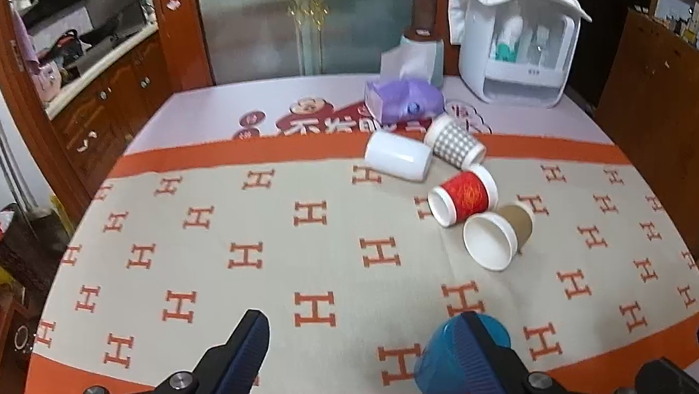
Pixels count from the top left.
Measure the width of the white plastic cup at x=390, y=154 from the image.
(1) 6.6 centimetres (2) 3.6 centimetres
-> (1) 6.6 centimetres
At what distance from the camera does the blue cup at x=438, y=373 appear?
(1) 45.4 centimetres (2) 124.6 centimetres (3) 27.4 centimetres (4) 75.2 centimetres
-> (3) 27.4 centimetres
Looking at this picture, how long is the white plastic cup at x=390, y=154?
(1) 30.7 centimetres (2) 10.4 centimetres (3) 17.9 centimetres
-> (2) 10.4 centimetres
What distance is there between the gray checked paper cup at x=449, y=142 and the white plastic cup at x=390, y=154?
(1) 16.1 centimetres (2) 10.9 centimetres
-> (2) 10.9 centimetres
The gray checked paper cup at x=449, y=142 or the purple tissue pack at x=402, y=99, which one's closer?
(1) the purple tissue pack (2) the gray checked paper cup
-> (2) the gray checked paper cup
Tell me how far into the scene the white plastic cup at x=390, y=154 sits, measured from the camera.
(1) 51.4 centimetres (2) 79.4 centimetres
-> (1) 51.4 centimetres
